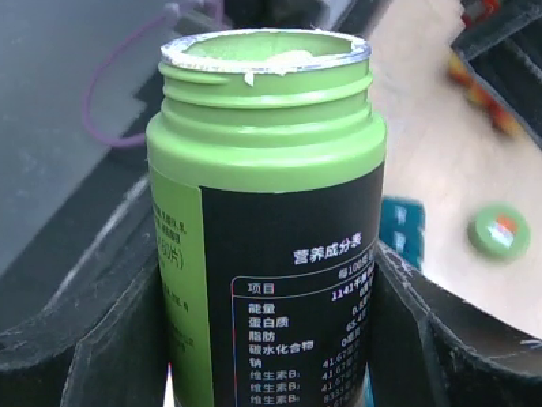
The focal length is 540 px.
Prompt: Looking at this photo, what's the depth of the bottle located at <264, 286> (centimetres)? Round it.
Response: Approx. 10 centimetres

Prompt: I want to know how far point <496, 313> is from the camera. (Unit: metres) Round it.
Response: Approx. 0.45 metres

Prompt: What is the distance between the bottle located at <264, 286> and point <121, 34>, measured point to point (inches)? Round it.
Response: Approx. 21 inches

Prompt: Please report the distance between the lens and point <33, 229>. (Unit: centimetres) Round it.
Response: Approx. 45 centimetres

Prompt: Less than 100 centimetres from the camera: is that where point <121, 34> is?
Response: Yes

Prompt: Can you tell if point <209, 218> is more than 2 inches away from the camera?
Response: Yes

